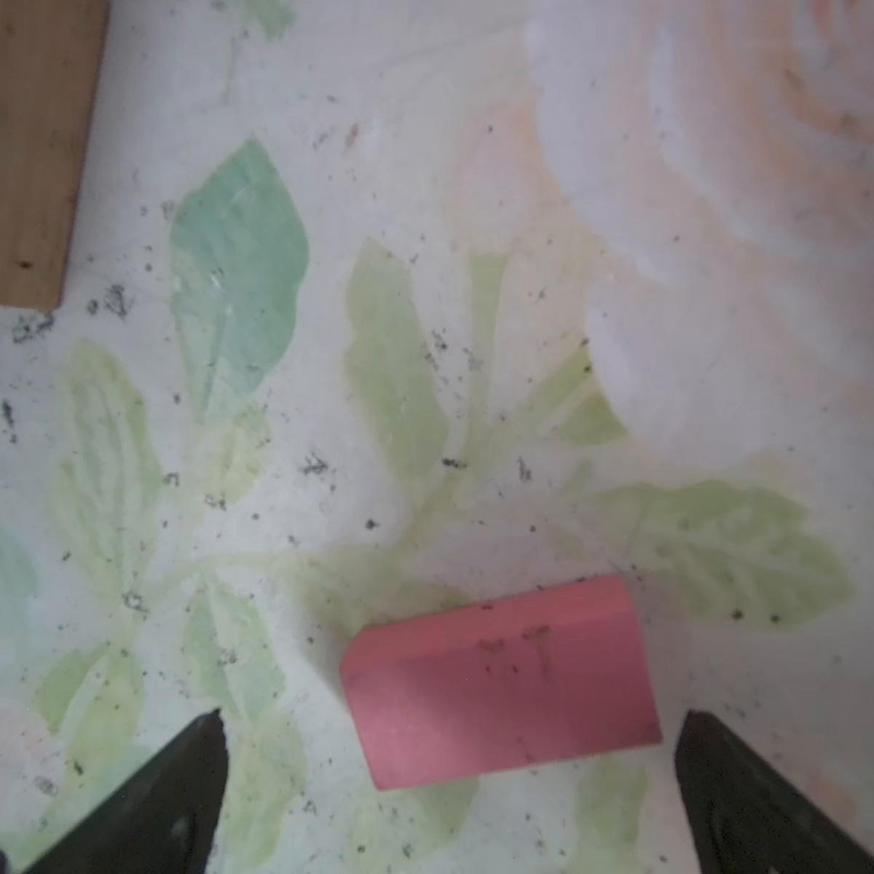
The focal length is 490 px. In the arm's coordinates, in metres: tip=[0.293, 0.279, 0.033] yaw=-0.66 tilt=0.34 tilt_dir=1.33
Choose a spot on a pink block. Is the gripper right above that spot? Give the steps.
Pink block: pixel (517, 681)
Where the gripper would land: (452, 722)
Gap right in the picture ≈ 0.013 m
Gap up in the picture ≈ 0.010 m
Picture right, in the arm's axes = (cos(yaw), sin(yaw)) = (cos(-0.66), sin(-0.66)) = (0.790, -0.613)
Picture up, in the arm's axes = (-sin(yaw), cos(yaw)) = (0.613, 0.790)
Move = gap right · picture right + gap up · picture up = 0.013 · (0.790, -0.613) + 0.010 · (0.613, 0.790) = (0.016, 0.000) m
Goal = tip + move = (0.293, 0.279) + (0.016, 0.000) = (0.309, 0.279) m
Length of the move = √(0.016² + 0.000²) = 0.016 m
Lined up (within 0.02 m)? 0.016 < 0.02, so yes
